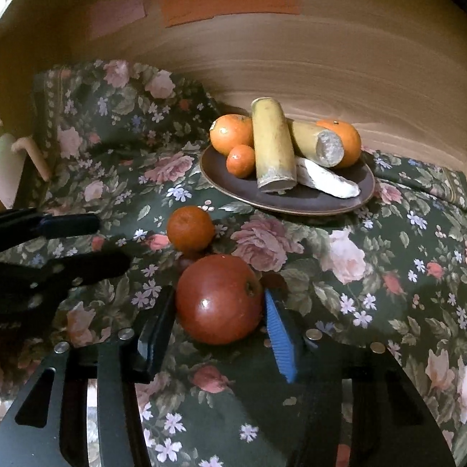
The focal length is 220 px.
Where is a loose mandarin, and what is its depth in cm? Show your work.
Location: (190, 228)
Edge pixels: (170, 214), (209, 244)
Apparent span = sqrt((209 - 170)^2 + (244 - 214)^2) = 49 px
Physical span ≈ 3.8 cm
Distance from the camera = focal length * physical span / apparent span = 220 * 3.8 / 49 = 17.1 cm
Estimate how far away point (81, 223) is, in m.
0.158
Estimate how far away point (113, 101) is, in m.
0.246
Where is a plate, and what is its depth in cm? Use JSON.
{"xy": [363, 189], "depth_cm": 18.4}
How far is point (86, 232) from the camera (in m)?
0.164
